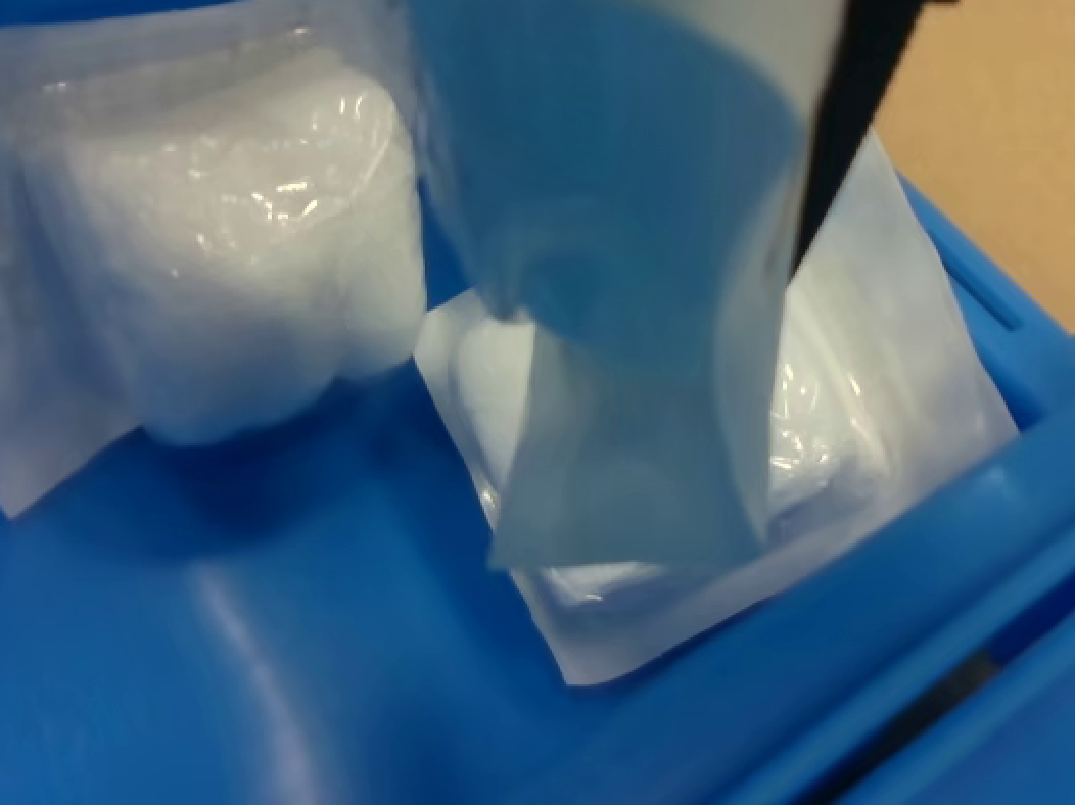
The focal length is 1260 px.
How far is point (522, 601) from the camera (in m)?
0.205
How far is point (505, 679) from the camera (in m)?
0.198
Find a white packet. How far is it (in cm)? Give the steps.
Position in the image: (191, 211)
Endpoints: (137, 16), (218, 437)
Size in the image = √((218 − 137)² + (437 − 16)²) = 429 px
Actual size ≈ 6.2 cm
Distance = focal length × actual size ÷ size in the image = 1260 × 6.2 ÷ 429 = 18.2 cm
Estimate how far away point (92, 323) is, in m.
0.183
